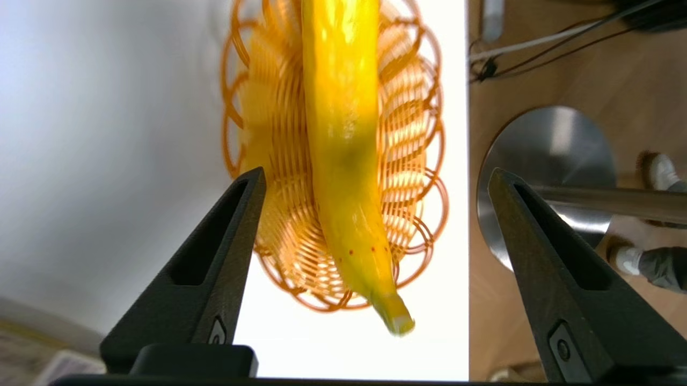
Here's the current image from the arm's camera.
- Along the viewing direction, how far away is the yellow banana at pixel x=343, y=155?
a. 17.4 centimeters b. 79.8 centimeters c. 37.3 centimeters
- a. 17.4 centimeters
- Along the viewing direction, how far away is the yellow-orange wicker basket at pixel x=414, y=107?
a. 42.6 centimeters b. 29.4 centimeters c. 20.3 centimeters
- c. 20.3 centimeters
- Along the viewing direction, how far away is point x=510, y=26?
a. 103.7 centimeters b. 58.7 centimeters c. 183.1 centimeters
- a. 103.7 centimeters
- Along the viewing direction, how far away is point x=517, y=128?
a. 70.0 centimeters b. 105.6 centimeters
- b. 105.6 centimeters
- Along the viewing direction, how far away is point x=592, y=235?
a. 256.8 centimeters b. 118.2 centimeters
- b. 118.2 centimeters
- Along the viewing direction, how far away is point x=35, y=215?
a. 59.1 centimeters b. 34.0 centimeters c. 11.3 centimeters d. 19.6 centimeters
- d. 19.6 centimeters
